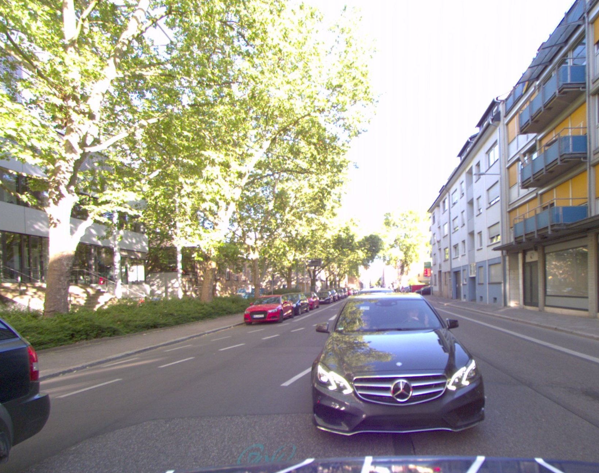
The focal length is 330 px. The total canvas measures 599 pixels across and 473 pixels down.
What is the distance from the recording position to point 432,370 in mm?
2956

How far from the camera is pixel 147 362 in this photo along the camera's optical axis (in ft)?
30.5

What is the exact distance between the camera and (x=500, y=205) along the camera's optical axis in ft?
66.7

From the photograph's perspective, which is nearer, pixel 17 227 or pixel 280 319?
pixel 280 319

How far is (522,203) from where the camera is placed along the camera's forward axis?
1707 centimetres

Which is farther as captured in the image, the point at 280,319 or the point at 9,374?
the point at 280,319

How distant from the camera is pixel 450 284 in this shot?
116 ft

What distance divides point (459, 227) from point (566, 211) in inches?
796

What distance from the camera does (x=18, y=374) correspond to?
310cm

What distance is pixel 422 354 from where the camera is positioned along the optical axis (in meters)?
3.35

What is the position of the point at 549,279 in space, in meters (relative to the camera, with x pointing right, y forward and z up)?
(12.51, 14.31, -1.97)

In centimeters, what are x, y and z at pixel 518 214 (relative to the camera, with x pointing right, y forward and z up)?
(1294, 1775, 145)

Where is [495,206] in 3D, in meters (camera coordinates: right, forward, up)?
(13.56, 21.19, 2.17)

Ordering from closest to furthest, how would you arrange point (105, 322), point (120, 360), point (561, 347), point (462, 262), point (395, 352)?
point (395, 352), point (561, 347), point (120, 360), point (105, 322), point (462, 262)

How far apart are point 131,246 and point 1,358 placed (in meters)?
32.9

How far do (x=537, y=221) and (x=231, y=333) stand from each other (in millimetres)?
14053

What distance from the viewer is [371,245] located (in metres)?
53.5

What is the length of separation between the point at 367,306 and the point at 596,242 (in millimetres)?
11774

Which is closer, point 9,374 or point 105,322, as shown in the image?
point 9,374

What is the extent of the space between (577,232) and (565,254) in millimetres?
3494

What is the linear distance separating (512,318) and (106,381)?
15.0m

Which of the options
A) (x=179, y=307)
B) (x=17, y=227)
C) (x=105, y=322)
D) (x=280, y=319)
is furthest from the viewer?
(x=17, y=227)

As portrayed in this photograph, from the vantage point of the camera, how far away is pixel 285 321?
1823 cm
